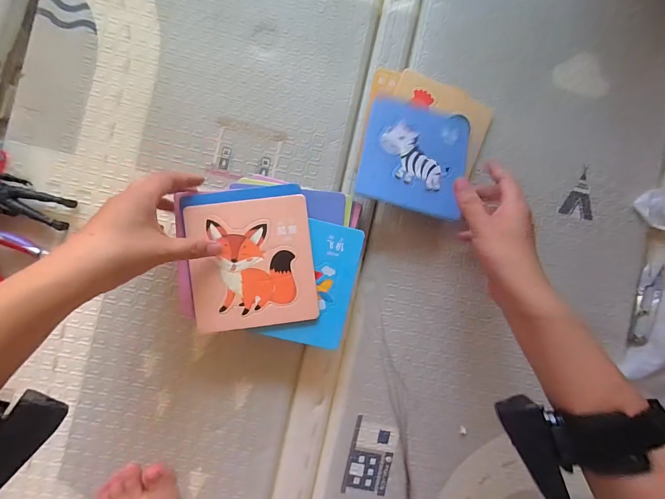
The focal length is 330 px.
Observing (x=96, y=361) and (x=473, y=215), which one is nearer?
(x=473, y=215)

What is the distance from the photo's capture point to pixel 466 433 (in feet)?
1.285

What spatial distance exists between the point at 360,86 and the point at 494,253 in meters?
0.249

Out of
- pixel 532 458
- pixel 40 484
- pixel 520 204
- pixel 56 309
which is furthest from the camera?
pixel 40 484

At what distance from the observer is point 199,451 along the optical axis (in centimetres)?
37.4

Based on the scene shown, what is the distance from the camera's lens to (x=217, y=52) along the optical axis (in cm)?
37.8

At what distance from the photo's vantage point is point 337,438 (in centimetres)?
38.7

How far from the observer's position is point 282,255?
0.325 metres

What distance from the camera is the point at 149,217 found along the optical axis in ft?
0.875

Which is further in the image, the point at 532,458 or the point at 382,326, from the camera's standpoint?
the point at 382,326

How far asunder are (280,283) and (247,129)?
0.615 ft

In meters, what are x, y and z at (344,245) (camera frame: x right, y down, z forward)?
(0.012, -0.004, 0.335)

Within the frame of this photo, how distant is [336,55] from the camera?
15.19 inches

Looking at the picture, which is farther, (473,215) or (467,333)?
(467,333)

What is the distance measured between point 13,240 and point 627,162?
69.9 centimetres

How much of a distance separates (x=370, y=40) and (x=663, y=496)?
474 mm

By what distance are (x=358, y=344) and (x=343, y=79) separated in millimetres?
314

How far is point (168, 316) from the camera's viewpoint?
0.374 metres

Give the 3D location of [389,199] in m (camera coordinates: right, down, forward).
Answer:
(0.061, -0.053, 0.350)

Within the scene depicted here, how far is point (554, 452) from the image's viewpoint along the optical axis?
253 mm

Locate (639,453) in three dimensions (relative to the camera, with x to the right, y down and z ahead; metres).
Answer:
(0.202, 0.134, 0.216)

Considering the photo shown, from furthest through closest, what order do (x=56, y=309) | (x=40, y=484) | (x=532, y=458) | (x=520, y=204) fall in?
1. (x=40, y=484)
2. (x=520, y=204)
3. (x=532, y=458)
4. (x=56, y=309)

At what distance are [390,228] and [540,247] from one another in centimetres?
18.8
